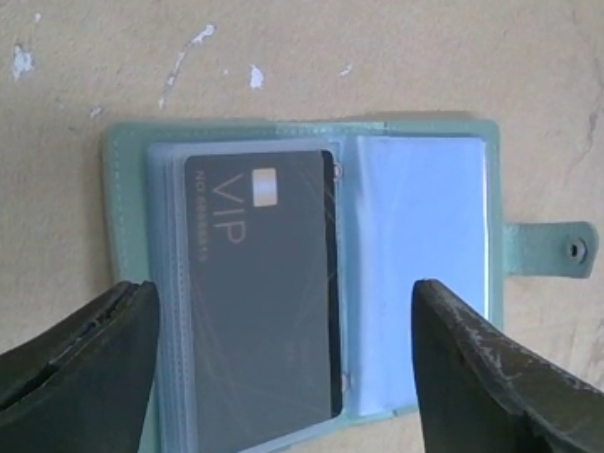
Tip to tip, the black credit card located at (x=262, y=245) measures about 8.5 cm.
